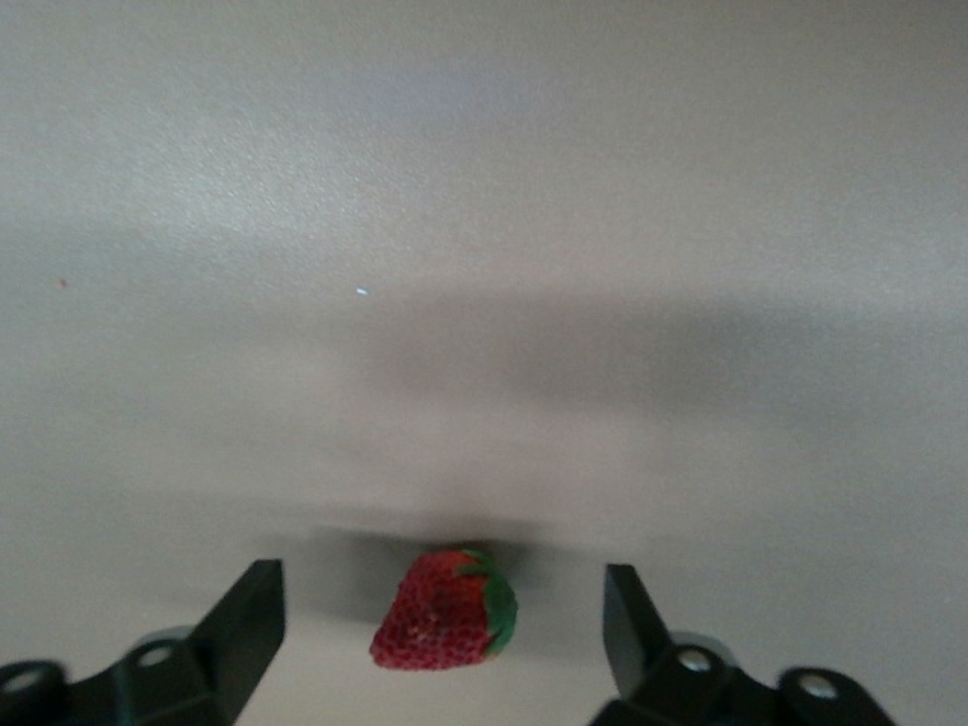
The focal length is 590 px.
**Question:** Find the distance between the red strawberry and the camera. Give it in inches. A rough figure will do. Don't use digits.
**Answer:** six inches

